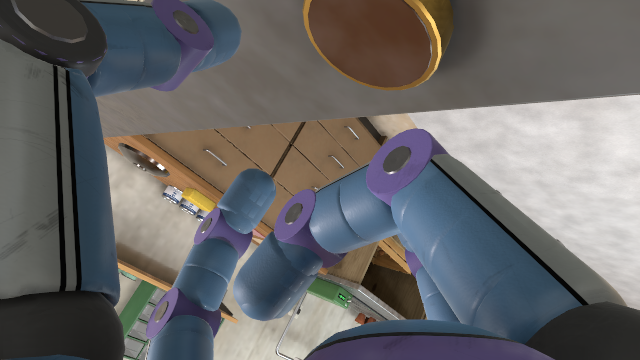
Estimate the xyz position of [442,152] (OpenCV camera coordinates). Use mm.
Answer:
(31, -7, 98)

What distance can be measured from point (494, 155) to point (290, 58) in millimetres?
1899

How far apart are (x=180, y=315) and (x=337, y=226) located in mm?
80

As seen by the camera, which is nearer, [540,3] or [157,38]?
[157,38]

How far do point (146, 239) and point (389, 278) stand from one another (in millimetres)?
1579

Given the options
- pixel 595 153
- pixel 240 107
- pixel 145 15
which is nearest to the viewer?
pixel 145 15

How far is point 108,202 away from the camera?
6.7cm

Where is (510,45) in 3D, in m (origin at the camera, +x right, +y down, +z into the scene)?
(0.091, -0.065, 0.186)

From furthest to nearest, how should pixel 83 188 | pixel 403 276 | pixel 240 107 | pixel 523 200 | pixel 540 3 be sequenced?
1. pixel 403 276
2. pixel 523 200
3. pixel 240 107
4. pixel 540 3
5. pixel 83 188

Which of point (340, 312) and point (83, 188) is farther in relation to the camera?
point (340, 312)

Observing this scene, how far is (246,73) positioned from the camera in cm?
32.6

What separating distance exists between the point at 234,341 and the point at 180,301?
218.7cm

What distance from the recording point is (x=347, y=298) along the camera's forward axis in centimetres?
207.6

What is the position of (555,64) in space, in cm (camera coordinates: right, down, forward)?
(11.2, -5.5, 18.4)

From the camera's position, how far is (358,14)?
0.608 feet

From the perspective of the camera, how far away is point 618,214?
6.233 ft

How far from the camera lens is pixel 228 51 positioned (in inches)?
5.30

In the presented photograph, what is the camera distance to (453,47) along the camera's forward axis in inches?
7.98

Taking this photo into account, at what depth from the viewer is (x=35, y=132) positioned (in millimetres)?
60

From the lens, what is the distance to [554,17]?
165 mm

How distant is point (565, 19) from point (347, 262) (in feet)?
6.428

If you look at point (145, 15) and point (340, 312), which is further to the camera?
point (340, 312)

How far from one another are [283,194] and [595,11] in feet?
5.373
